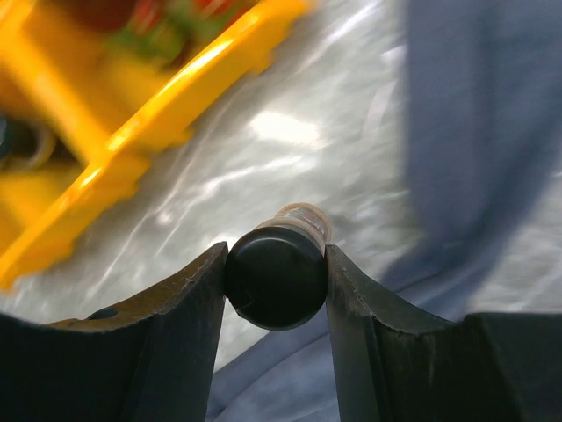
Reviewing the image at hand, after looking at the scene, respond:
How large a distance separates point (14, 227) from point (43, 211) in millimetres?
34

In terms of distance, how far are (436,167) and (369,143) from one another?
0.06 m

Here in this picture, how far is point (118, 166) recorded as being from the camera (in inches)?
10.29

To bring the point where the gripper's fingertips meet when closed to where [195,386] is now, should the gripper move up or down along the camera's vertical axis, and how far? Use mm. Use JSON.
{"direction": "down", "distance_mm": 32}

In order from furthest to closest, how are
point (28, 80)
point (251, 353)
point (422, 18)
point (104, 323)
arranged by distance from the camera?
1. point (251, 353)
2. point (422, 18)
3. point (28, 80)
4. point (104, 323)

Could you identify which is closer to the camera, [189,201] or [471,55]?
[471,55]

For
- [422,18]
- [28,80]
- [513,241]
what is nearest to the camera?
[28,80]

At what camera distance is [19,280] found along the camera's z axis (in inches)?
13.48

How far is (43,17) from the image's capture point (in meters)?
0.24

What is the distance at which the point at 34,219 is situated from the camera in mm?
330

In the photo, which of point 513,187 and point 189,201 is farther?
point 189,201

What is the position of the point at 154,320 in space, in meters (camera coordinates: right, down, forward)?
(-0.027, 0.023, 0.071)

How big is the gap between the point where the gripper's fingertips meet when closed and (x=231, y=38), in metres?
0.14

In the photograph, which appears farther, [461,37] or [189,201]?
[189,201]

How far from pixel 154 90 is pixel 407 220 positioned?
0.796 ft

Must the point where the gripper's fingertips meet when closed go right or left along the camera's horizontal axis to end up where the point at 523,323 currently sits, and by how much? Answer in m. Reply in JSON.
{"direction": "right", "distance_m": 0.028}

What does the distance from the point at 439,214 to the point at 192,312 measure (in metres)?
0.22

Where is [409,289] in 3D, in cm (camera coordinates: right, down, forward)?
(9.3, 6.1, 26.3)

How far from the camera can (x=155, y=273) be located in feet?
1.05

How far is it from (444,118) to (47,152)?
28.9 centimetres

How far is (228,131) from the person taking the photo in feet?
0.98

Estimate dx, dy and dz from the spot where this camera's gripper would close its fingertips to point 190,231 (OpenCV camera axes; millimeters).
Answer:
(-82, 2, 162)

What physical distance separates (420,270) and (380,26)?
0.635ft

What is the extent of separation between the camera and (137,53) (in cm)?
24.3

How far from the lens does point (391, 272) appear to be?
28.0cm

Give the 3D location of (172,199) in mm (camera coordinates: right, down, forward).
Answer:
(-103, -9, 311)

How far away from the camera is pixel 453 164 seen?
0.842 ft
